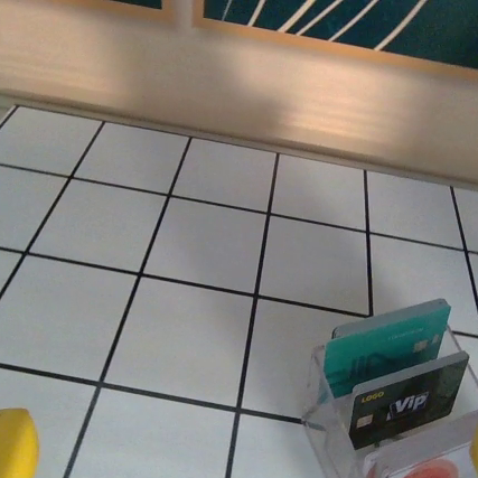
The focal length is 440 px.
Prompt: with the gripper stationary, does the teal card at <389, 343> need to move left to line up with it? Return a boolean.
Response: true

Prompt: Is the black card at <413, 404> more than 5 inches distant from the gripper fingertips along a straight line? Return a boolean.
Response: true

